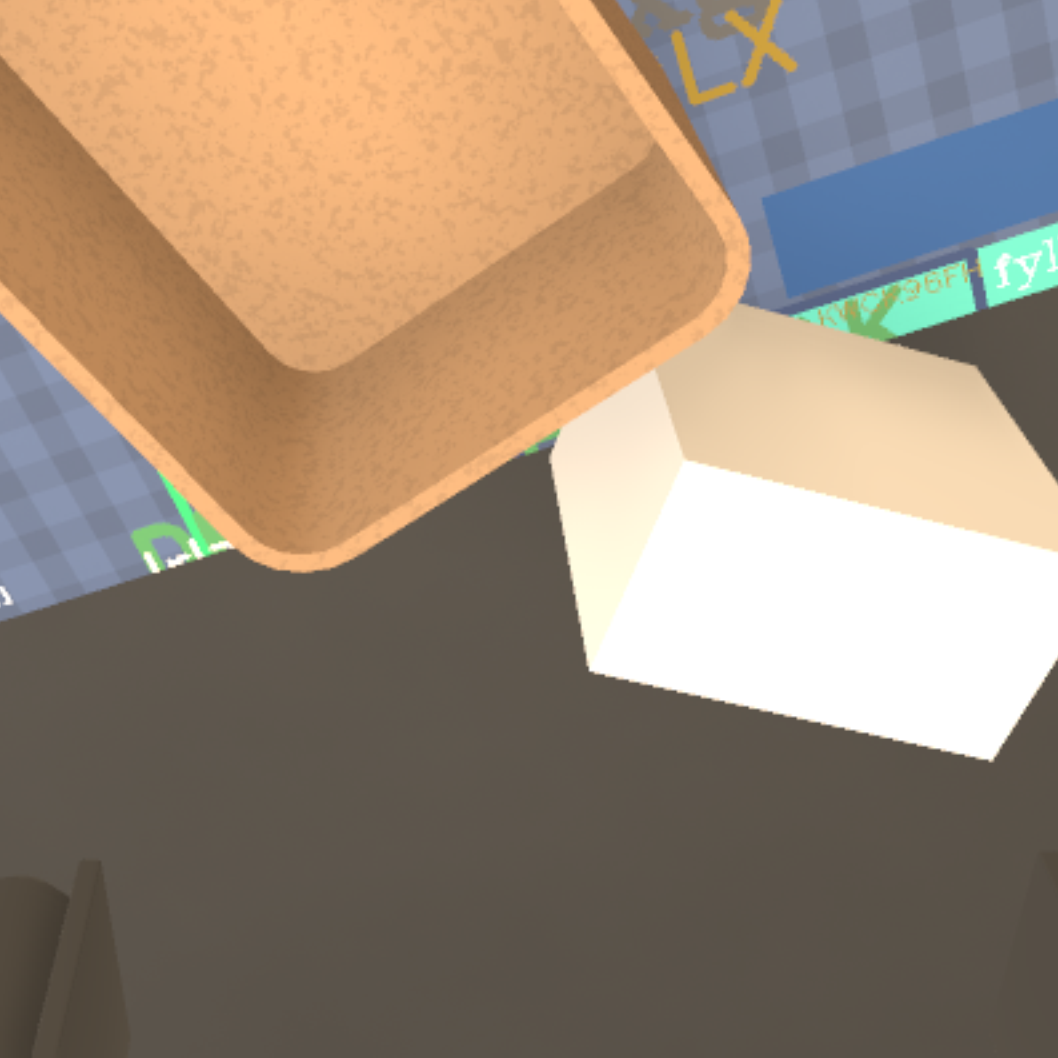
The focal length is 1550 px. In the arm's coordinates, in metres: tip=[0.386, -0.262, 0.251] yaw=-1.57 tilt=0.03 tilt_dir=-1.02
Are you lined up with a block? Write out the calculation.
Block: pixel (824, 536)
Spot straight below the gripper: (459, 152)
Error right in the picture ≈ 0.051 m
Error up in the picture ≈ -0.039 m
Picture right, in the arm's axes = (cos(yaw), sin(yaw)) = (cos(-1.57), sin(-1.57)) = (0.001, -1.000)
Picture up, in the arm's axes = (-sin(yaw), cos(yaw)) = (1.000, 0.001)
Move = error right × picture right + error up × picture up = 0.051 × (0.001, -1.000) + (-0.039) × (1.000, 0.001) = (-0.039, -0.051) m
Goal = tip + move = (0.386, -0.262) + (-0.039, -0.051) = (0.347, -0.313) m
Distance to move = √((-0.039)² + (-0.051)²) = 0.064 m
Lined up (within 0.02 m)? 0.064 ≥ 0.02, so no
